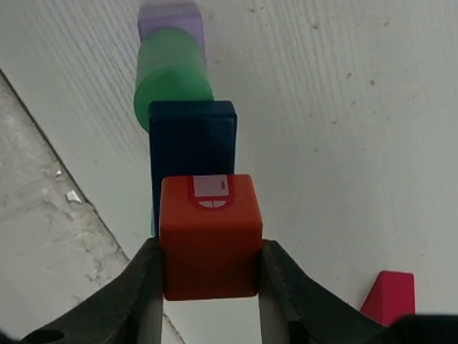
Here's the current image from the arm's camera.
How wide is the red wood block at pixel (209, 213), so I know how far to open the claw? Answer in a sentence.
Answer:
That'd be about 30 mm.
Tell me: the red wood block at pixel (209, 213) or the pale purple block at pixel (176, 15), which is nearer the camera? Answer in a sentence.
Answer:
The closer one is the red wood block.
